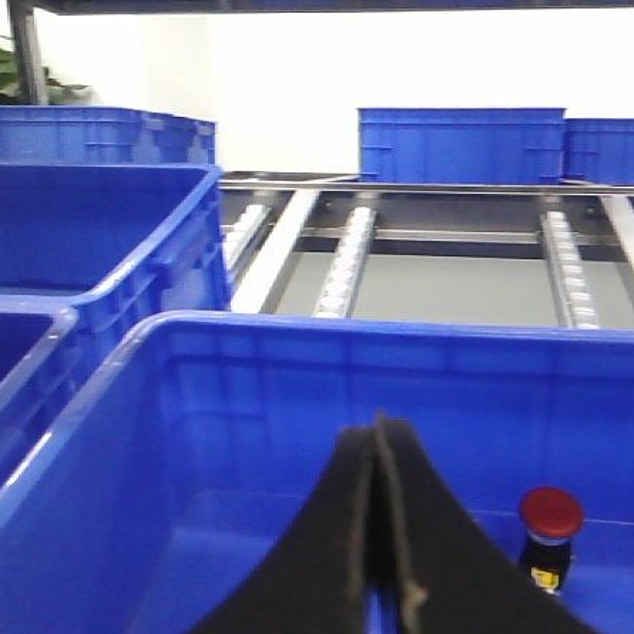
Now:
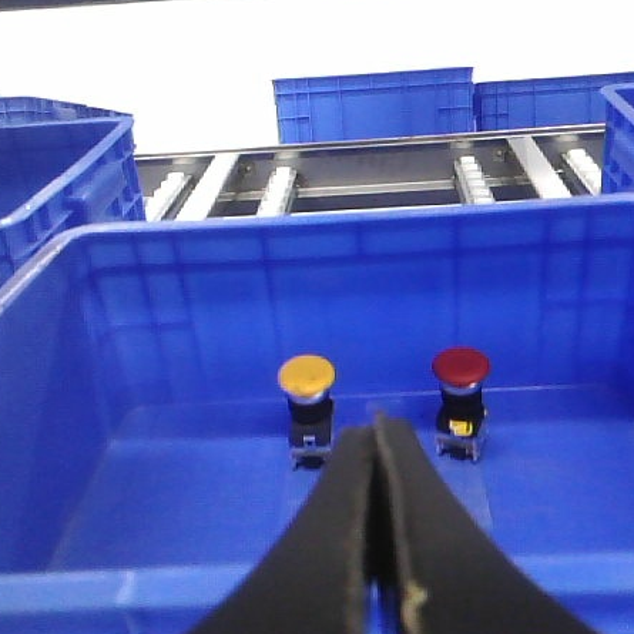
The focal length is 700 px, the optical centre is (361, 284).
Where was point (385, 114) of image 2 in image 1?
[469, 150]
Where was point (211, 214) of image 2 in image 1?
[289, 261]
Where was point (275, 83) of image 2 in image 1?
[361, 111]
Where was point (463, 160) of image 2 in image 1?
[551, 215]
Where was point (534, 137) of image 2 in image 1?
[630, 197]
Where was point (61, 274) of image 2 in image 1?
[141, 366]
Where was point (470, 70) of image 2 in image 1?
[563, 111]
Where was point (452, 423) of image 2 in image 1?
[535, 572]
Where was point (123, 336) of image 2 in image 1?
[195, 422]
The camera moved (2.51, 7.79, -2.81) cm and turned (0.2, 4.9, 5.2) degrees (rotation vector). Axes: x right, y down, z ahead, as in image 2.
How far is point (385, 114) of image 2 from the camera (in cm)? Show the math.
Match in image 1: (469, 150)
Lens distortion: small
Corrected for the turn = (469, 150) rotated by (-0.2, -4.9, -5.2) degrees = (396, 147)
Parallax in y = 147 - 114 = 33 px
Pixels from centre = 147 - 284 = -137 px
Depth = (focal length · move down - pixels from centre · move ahead) / parallax = (700 · 7.79 - (-137) · (-2.81)) / 33 = (5453 - 384.97) / 33 = 5068.03 / 33 = 153.6 cm
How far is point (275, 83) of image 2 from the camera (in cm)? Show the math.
Match in image 1: (361, 111)
Lens distortion: small
Corrected for the turn = (361, 111) rotated by (-0.2, -4.9, -5.2) degrees = (285, 116)
Parallax in y = 116 - 83 = 33 px
Pixels from centre = 116 - 284 = -168 px
Depth = (focal length · move down - pixels from centre · move ahead) / parallax = (700 · 7.79 - (-168) · (-2.81)) / 33 = (5453 - 472.08) / 33 = 4980.92 / 33 = 150.9 cm
